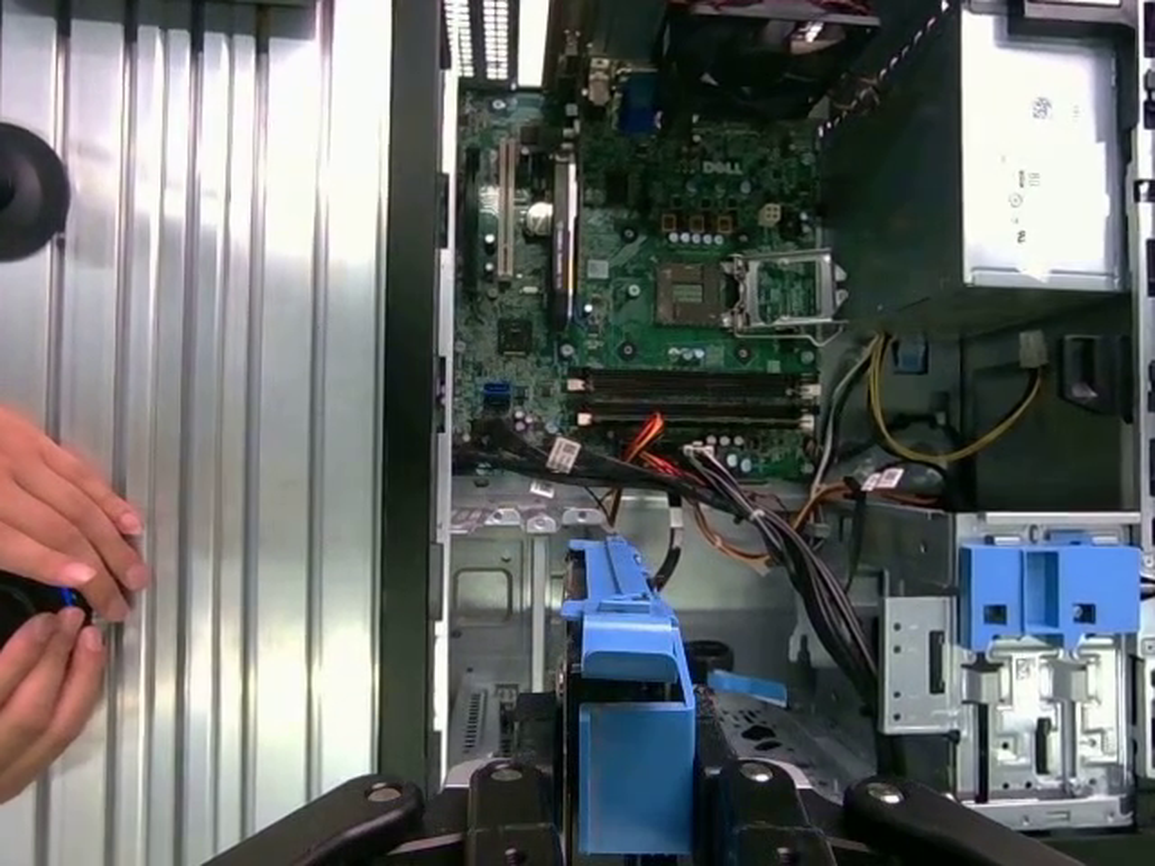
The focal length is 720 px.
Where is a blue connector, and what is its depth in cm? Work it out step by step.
Location: (1060, 590)
Edge pixels: (1048, 535), (1051, 641)
Apparent size = √((1051 − 1048)² + (641 − 535)²) = 106 px
Actual size ≈ 4.8 cm
Distance = focal length × actual size ÷ apparent size = 720 × 4.8 ÷ 106 = 32.6 cm
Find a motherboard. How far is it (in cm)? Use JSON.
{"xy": [643, 262], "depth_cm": 45.6}
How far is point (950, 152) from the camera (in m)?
0.343
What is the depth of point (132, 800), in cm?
43.4
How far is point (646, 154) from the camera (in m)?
0.458
